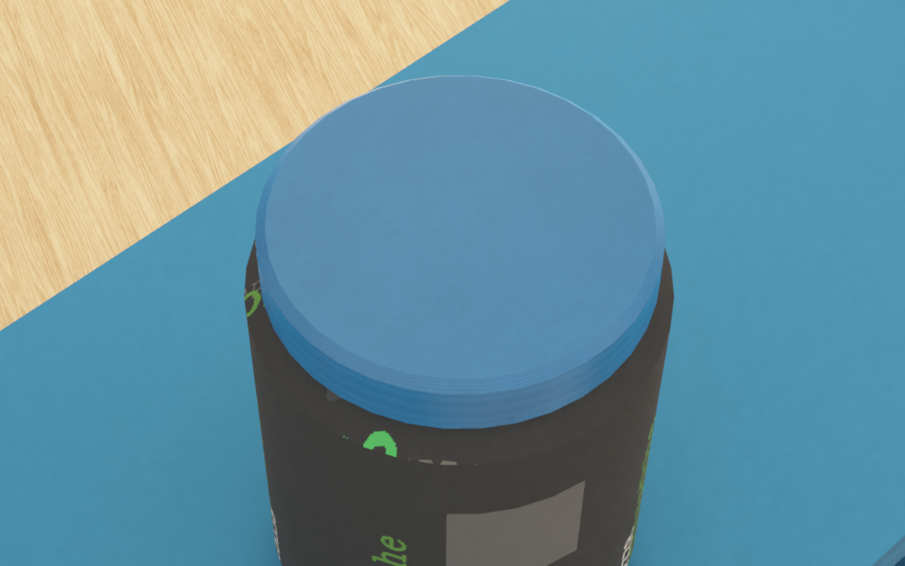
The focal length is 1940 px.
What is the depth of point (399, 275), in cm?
35.9
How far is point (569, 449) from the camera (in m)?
0.363
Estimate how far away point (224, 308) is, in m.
0.494
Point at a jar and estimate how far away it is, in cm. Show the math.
Position in the image: (457, 330)
Opposite edges: (247, 320), (671, 320)
Apparent size = 671 − 247 = 424 px
True size ≈ 8.2 cm
Distance = focal length × true size ÷ apparent size = 1940 × 8.2 ÷ 424 = 37.5 cm
